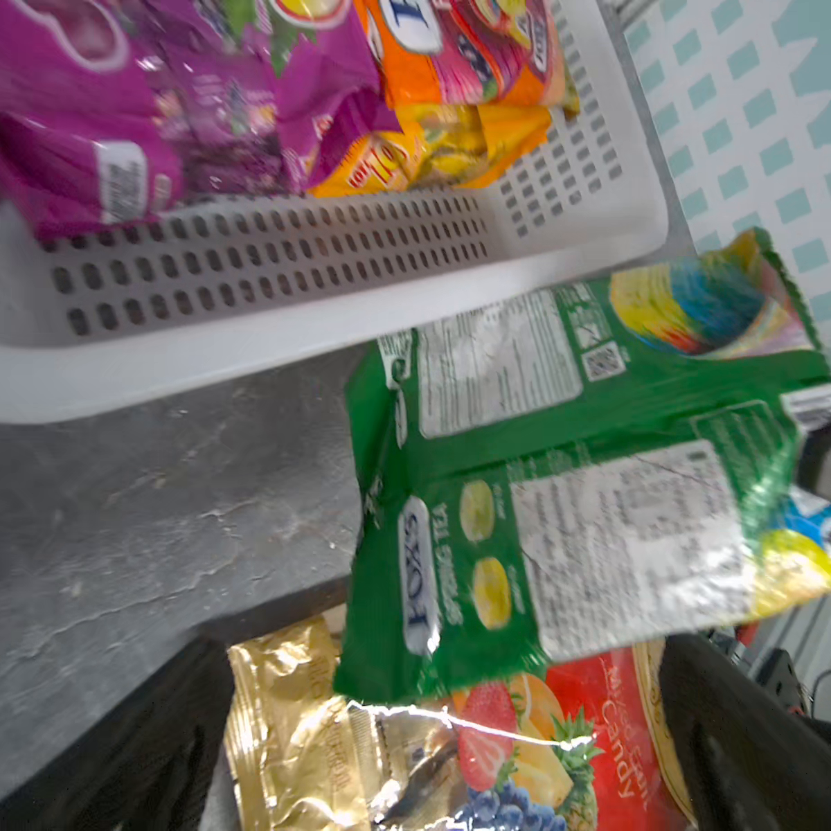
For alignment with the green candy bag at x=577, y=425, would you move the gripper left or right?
right

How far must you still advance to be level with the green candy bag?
around 72 mm

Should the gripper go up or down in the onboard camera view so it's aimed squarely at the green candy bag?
up

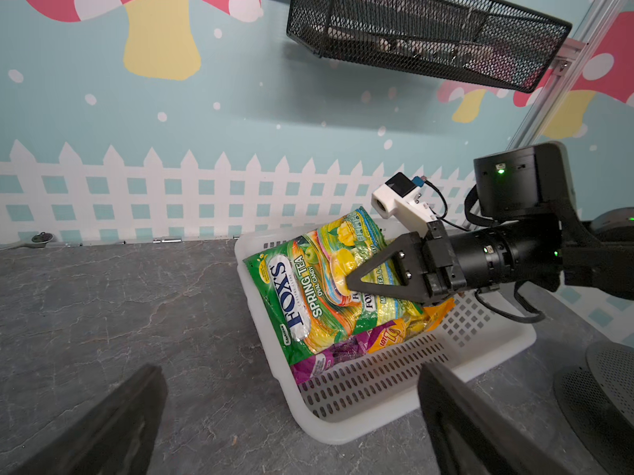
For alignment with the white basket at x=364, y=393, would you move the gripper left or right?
right

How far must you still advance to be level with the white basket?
around 158 mm

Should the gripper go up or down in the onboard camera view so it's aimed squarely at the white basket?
down

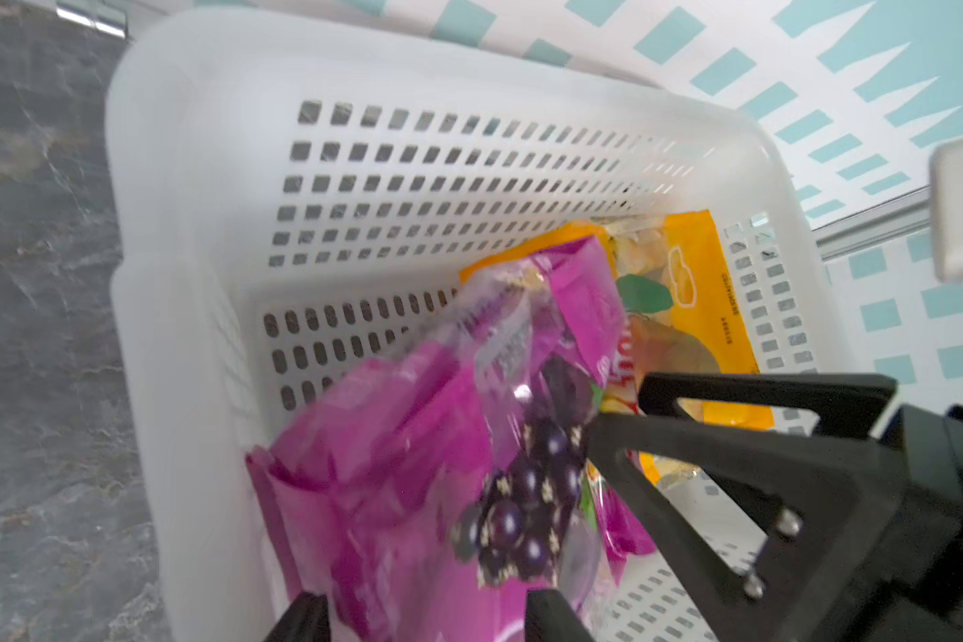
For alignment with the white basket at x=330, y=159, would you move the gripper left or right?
left

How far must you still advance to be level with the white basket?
around 110 mm

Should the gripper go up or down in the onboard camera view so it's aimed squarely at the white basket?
up

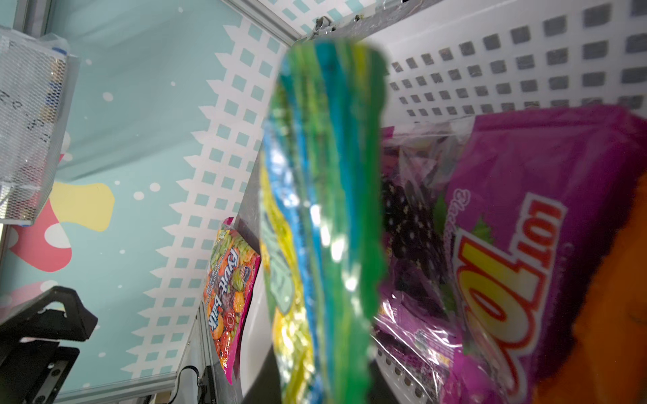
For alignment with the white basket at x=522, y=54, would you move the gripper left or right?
right

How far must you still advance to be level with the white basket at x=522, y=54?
around 54 mm

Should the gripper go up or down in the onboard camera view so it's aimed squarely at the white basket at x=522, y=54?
up

